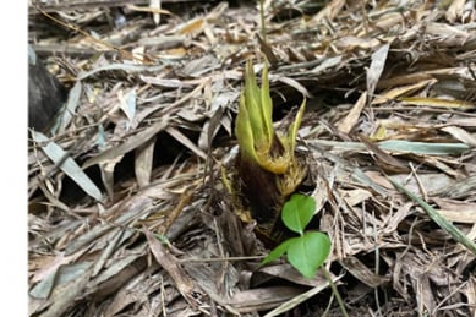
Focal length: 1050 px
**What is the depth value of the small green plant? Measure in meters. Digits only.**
0.854

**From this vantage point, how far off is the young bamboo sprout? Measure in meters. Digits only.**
0.878

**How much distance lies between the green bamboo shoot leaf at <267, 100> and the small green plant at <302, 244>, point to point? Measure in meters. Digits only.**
0.123

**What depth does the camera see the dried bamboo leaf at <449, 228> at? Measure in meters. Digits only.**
0.902

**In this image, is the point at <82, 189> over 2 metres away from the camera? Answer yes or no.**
no

